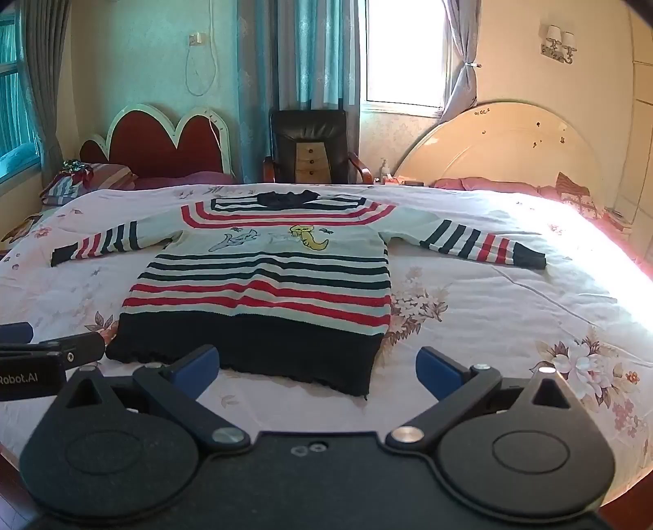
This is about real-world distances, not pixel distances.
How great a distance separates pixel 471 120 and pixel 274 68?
1.28 meters

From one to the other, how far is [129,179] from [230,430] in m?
2.17

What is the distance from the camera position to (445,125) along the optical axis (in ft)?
5.45

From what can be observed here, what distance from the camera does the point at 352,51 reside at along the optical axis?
1.40m

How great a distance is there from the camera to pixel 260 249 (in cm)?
54.0

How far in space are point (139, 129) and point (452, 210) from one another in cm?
211.0

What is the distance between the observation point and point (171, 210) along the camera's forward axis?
2.261 feet

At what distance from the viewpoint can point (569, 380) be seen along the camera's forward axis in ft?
0.95

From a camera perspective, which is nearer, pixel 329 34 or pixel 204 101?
pixel 329 34

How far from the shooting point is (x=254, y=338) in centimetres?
36.4

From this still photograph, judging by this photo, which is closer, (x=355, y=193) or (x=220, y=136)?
(x=355, y=193)

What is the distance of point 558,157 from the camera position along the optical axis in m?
1.62

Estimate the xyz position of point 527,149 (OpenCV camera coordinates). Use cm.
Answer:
(147.6, -91.5, 163.9)

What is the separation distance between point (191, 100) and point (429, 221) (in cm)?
185.5

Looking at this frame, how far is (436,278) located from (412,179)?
1649mm

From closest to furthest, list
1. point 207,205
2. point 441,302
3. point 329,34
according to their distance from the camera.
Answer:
1. point 441,302
2. point 207,205
3. point 329,34

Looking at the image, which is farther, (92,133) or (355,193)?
(92,133)

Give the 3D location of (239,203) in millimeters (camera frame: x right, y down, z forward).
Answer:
(-198, -185, 719)

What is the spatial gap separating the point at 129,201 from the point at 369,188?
0.72 metres

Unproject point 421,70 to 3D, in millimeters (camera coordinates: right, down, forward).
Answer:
(650, -1329, 1532)

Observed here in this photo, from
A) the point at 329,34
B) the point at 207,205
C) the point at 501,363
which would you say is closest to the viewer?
the point at 501,363

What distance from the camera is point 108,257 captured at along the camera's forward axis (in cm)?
53.8

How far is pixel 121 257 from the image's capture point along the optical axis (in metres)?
0.54
